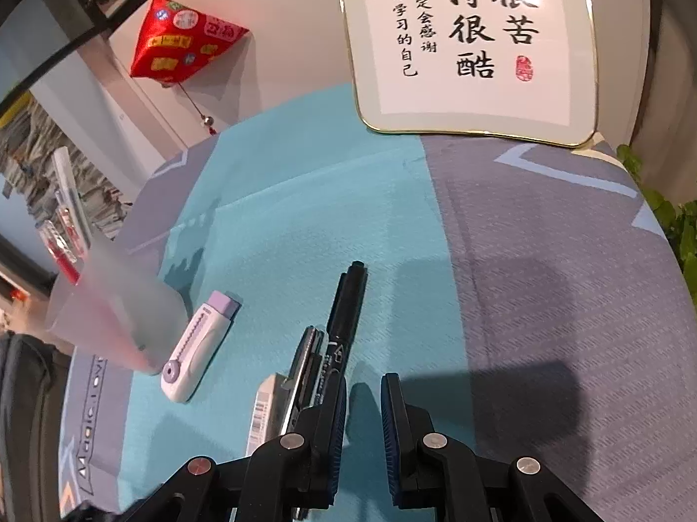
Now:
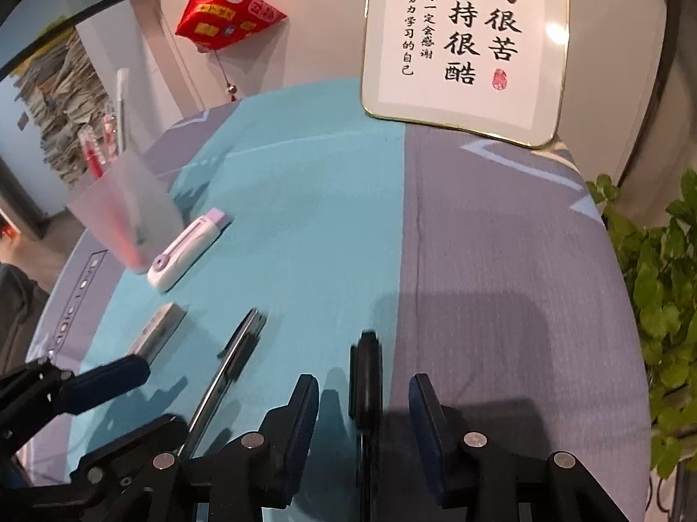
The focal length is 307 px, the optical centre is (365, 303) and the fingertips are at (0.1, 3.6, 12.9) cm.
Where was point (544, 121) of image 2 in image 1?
[583, 114]
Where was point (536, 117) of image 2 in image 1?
[572, 110]
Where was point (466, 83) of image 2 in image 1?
[485, 76]
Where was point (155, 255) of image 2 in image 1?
[162, 359]
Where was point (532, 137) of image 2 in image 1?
[572, 135]
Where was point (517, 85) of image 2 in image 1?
[545, 72]
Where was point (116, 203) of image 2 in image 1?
[102, 309]
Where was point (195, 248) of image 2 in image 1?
[206, 349]
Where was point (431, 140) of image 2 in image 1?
[459, 156]
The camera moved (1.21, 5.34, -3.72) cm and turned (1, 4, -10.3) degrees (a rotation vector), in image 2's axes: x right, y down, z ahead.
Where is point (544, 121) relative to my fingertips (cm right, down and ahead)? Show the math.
In image 1: (583, 114)
Lens distortion: too large to triangulate
Estimated depth ≈ 19.7 cm
Right of the camera ≈ 15.6 cm
Down from the camera ≈ -15.8 cm
Offset = (right, down, depth) − fingertips = (15.6, -15.8, 19.7) − (0.1, 3.6, 12.9) = (15.5, -19.4, 6.8) cm
Between the fingers? no
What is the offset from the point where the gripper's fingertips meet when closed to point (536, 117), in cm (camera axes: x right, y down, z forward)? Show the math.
In image 1: (572, 110)
Lens distortion: too large to triangulate
Estimated depth ≈ 19.9 cm
Right of the camera ≈ 14.8 cm
Down from the camera ≈ -16.2 cm
Offset = (right, down, depth) − fingertips = (14.8, -16.2, 19.9) − (0.1, 3.6, 12.9) = (14.7, -19.8, 7.0) cm
Between the fingers? no
